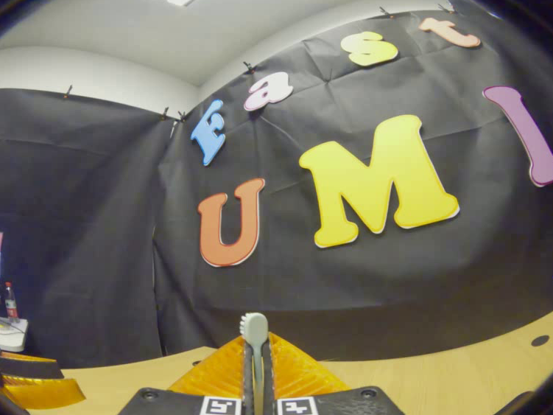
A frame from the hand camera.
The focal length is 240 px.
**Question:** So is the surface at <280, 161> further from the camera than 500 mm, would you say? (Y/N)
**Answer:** Y

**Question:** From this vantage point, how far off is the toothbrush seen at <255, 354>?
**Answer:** Close to 110 mm.

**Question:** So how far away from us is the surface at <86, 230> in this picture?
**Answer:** 793 mm.

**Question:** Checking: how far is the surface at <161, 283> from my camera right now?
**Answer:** The depth is 925 mm.

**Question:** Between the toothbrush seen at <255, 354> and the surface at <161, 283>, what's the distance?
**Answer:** It comes to 1003 mm.

